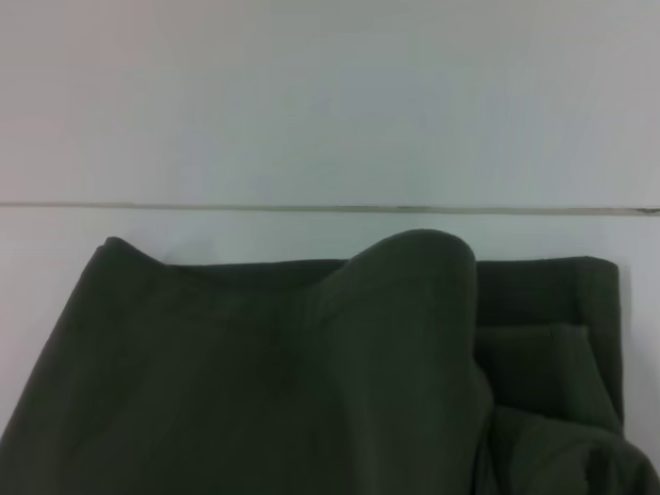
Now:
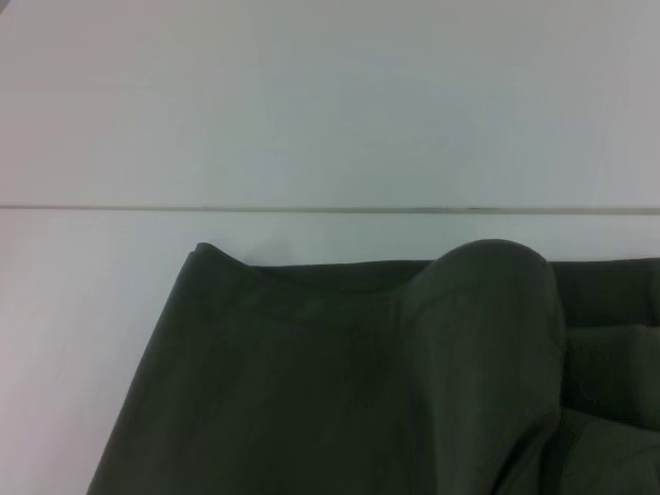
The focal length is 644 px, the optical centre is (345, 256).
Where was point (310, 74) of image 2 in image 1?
[244, 70]
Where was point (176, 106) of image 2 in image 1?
[102, 100]
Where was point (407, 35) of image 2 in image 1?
[344, 34]
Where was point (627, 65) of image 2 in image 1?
[559, 67]
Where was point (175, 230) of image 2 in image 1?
[91, 228]
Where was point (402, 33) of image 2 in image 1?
[339, 32]
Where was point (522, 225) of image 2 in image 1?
[451, 224]
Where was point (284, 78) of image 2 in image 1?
[216, 74]
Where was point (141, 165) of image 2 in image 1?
[60, 160]
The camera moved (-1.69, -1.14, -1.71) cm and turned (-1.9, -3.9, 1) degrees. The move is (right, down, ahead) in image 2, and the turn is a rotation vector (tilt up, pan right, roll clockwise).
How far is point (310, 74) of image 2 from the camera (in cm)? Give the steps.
Match in image 1: (244, 70)
Lens distortion: small
With the camera's turn undone = (244, 70) rotated by (1.9, 3.9, -1) degrees = (284, 50)
Shift in x = 284 - 310 = -26 px
Pixels from centre = 284 - 345 = -61 px
Depth = (focal length * move right - pixels from centre * move ahead) / shift = (644 * (-1.69) - (-61) * (-1.71)) / (-26) = (-1088.36 - 104.31) / (-26) = -1192.67 / (-26) = 45.9 cm
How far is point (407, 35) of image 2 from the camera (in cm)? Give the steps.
Match in image 1: (344, 34)
Lens distortion: small
With the camera's turn undone = (344, 34) rotated by (1.9, 3.9, -1) degrees = (384, 9)
Shift in y = 9 - 35 = -26 px
Pixels from centre = 9 - 256 = -247 px
Depth = (focal length * move down - pixels from centre * move ahead) / shift = (644 * (-1.14) - (-247) * (-1.71)) / (-26) = (-734.16 - 422.37) / (-26) = -1156.53 / (-26) = 44.5 cm
